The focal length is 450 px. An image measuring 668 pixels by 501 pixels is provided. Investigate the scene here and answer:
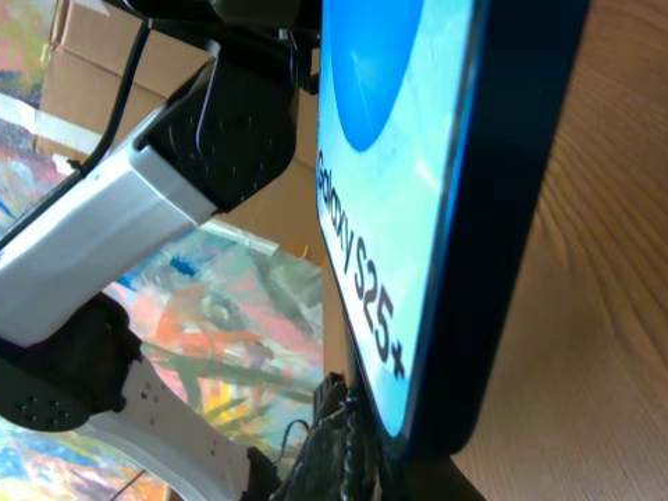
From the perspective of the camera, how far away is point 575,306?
1.195ft

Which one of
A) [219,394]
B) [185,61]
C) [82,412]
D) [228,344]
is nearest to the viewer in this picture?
[82,412]

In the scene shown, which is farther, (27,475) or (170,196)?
(27,475)

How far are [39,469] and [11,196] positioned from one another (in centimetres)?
104.6

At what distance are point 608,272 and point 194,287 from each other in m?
0.942

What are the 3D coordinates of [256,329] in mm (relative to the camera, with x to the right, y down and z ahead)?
(-200, 205, 1191)

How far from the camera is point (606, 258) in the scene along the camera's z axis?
35.3 cm

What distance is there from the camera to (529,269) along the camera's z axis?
1.406ft

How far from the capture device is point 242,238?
101.4cm

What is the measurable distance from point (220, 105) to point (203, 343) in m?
1.100

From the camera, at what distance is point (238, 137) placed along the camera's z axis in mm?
213

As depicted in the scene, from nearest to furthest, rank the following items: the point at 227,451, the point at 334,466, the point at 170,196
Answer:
the point at 334,466, the point at 170,196, the point at 227,451

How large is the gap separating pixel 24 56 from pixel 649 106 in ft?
3.062

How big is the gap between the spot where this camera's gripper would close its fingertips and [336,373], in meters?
0.644

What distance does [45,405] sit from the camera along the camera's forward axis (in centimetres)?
34.9

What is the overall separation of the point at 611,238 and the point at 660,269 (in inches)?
2.08

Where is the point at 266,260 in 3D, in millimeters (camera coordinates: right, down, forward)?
(-154, 24, 1056)

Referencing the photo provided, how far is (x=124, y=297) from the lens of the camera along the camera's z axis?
112.1cm

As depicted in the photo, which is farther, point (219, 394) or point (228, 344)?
point (219, 394)

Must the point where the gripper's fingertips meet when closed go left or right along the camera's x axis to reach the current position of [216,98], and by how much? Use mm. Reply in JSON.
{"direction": "left", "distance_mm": 57}

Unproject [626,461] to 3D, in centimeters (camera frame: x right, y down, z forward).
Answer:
(19.1, 13.7, 28.3)

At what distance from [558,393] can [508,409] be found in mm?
54

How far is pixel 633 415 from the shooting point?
0.289m

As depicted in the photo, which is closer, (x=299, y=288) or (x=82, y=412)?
(x=82, y=412)

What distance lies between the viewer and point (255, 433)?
147.7 cm

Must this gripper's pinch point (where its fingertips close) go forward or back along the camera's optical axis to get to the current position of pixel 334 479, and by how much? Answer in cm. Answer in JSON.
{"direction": "back", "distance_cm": 3.4}

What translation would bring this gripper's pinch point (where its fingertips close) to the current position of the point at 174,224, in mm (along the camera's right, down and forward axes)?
(-97, -49, 172)
